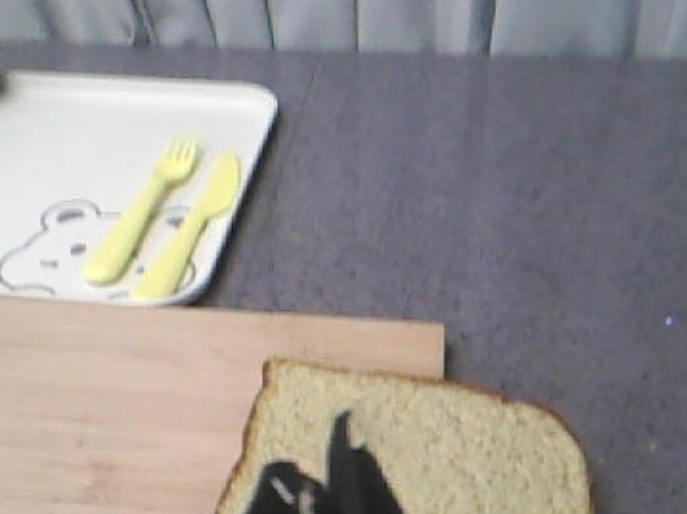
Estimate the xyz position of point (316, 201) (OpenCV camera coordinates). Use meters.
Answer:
(-0.017, -0.035, 0.594)

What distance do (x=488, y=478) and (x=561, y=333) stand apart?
138 millimetres

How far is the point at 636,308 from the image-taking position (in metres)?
0.507

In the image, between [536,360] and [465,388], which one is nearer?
[465,388]

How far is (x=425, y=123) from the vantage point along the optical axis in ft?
2.215

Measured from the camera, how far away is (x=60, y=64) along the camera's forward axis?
0.764 metres

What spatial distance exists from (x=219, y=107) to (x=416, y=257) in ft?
0.737

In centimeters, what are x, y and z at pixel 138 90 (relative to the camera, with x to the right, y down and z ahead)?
(-15.4, -12.5, 70.5)

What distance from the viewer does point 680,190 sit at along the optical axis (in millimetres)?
599

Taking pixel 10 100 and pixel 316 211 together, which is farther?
pixel 10 100

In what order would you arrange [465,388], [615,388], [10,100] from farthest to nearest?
[10,100], [615,388], [465,388]

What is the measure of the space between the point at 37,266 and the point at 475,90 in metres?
0.352

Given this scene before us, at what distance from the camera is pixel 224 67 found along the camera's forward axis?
0.755 m

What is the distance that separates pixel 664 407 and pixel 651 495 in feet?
0.180

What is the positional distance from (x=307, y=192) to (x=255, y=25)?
0.243 meters

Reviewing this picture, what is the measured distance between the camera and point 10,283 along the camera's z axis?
523 mm

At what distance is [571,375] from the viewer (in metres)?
0.466

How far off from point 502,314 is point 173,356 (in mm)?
175

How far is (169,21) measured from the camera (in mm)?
786

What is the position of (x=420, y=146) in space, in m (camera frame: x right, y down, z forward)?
(0.052, -0.076, 0.647)

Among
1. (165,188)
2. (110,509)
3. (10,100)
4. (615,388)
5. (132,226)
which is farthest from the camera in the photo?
(10,100)

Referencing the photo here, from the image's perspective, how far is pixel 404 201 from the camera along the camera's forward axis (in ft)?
1.944

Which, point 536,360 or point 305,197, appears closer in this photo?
point 536,360
